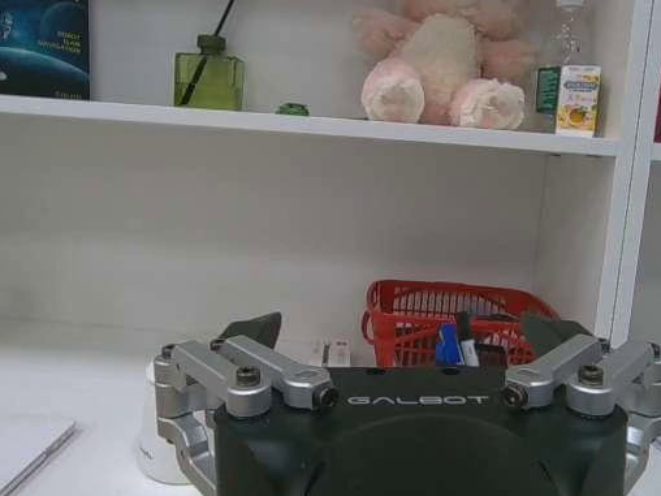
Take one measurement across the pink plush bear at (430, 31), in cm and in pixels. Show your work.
True span ≈ 21.9 cm
Endpoints: (354, 26), (513, 37)
Span in the image = √((513 - 354)² + (37 - 26)²) = 159 px
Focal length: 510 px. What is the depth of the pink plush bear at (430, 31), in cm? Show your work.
Depth = focal length · true span / span in the image = 510 · 21.9 / 159 = 70.2 cm
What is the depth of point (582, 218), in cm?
62.3
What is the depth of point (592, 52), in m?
0.613
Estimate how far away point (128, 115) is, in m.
0.390
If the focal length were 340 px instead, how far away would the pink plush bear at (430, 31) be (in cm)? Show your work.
Depth = focal length · true span / span in the image = 340 · 21.9 / 159 = 46.8 cm
